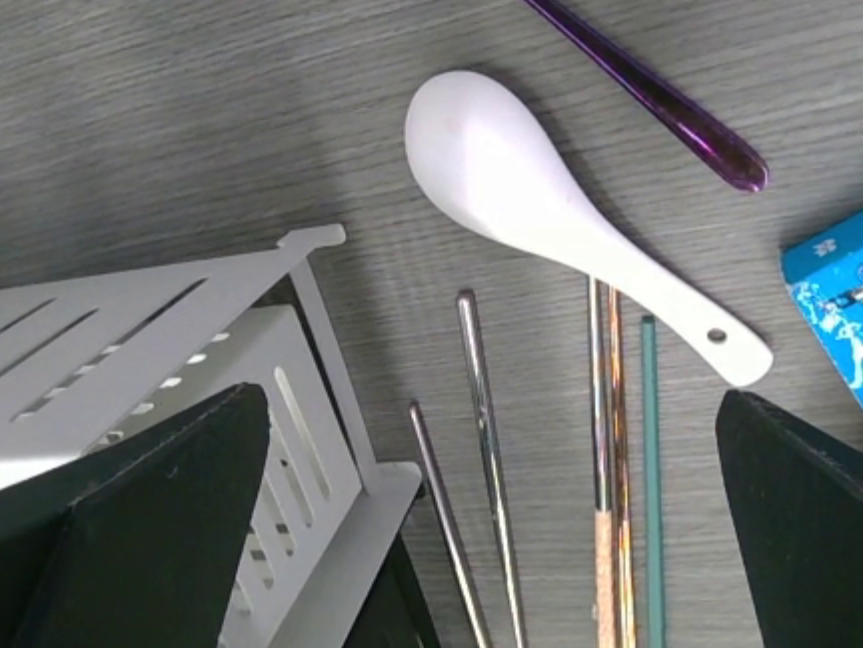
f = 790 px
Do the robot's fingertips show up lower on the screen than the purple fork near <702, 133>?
Yes.
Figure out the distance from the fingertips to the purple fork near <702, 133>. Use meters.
Approximately 0.116 m.
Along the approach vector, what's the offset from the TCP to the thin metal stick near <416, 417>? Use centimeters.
The thin metal stick near <416, 417> is 7.4 cm ahead.
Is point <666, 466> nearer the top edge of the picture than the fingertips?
No.
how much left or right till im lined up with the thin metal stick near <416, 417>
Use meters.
Close to 0.030 m left.
